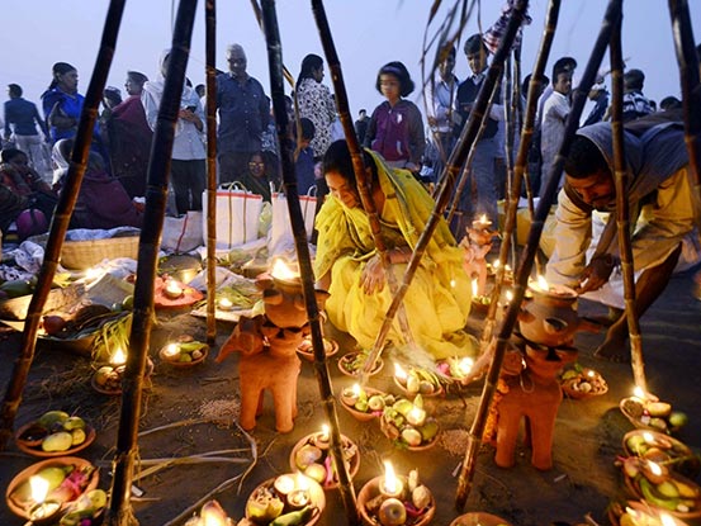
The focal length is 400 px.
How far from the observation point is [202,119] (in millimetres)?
7235

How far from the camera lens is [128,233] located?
6.13 metres

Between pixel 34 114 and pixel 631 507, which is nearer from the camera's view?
pixel 631 507

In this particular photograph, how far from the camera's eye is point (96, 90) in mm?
1953

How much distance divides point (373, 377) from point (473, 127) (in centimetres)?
210

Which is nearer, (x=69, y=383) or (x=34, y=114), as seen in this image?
(x=69, y=383)

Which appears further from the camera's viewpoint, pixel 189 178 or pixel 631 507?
pixel 189 178

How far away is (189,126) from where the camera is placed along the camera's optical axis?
701 cm

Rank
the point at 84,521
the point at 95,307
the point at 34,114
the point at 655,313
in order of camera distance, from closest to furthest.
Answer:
the point at 84,521, the point at 95,307, the point at 655,313, the point at 34,114

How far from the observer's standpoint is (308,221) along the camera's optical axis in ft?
20.7

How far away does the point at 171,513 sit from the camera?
2.03 metres

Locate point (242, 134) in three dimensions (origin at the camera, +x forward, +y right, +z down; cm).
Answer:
(710, -185, -223)

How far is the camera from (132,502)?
2063 mm

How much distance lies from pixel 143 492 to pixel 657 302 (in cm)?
593

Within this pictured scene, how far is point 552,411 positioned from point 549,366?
29 cm

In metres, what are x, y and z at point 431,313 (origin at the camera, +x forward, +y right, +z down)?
(3.31, 0.68, 0.42)

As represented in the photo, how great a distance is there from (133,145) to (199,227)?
2.39 meters

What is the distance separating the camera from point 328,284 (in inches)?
151

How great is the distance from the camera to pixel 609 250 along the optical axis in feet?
11.4

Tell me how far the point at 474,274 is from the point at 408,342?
1.63 meters

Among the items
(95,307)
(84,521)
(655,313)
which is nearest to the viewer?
(84,521)

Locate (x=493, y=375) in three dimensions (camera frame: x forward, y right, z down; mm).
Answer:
(1787, 653, 511)

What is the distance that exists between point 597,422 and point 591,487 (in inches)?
26.2
